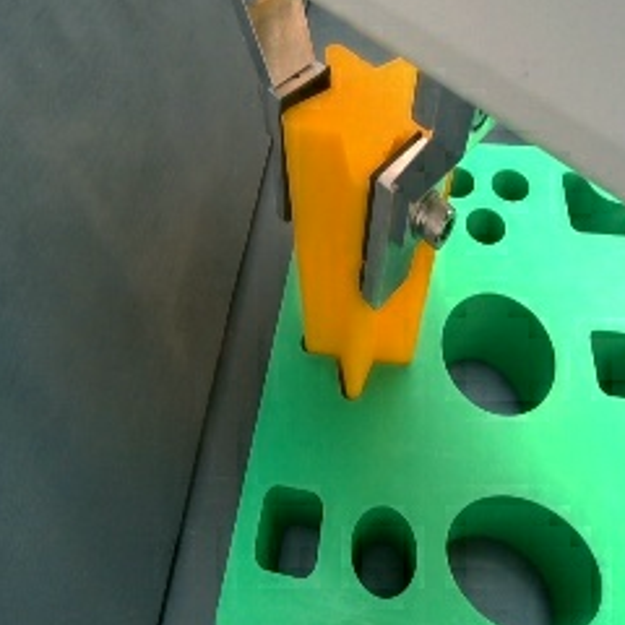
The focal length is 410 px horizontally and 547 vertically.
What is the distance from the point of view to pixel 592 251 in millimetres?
209

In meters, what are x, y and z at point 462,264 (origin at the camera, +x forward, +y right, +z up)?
(0.214, 0.079, 0.019)

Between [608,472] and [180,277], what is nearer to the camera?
[608,472]

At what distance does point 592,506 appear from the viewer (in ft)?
0.516

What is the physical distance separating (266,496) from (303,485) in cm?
1.6

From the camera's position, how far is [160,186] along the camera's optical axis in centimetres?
26.8

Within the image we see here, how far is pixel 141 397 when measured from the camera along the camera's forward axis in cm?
22.4

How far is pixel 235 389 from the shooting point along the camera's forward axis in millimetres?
254

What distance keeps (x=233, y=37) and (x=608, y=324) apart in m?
0.326

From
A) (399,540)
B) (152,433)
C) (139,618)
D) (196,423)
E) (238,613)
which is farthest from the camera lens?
(196,423)

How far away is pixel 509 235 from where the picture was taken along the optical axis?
0.220 m

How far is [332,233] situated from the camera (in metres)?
0.141

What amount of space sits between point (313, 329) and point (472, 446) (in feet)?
0.253

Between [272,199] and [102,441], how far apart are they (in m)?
0.192

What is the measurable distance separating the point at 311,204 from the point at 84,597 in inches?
6.61

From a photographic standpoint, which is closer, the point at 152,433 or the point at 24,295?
the point at 24,295

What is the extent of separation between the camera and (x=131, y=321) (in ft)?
0.758

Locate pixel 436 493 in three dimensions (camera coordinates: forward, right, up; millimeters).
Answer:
(163, 50, -55)

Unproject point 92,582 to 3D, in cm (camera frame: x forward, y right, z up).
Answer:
(18.6, -10.2, -9.4)

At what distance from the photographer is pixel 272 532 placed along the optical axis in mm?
178

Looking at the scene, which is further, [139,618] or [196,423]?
[196,423]

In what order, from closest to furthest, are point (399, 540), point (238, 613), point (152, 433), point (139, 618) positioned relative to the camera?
point (238, 613), point (399, 540), point (139, 618), point (152, 433)

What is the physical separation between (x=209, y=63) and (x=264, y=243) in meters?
0.123
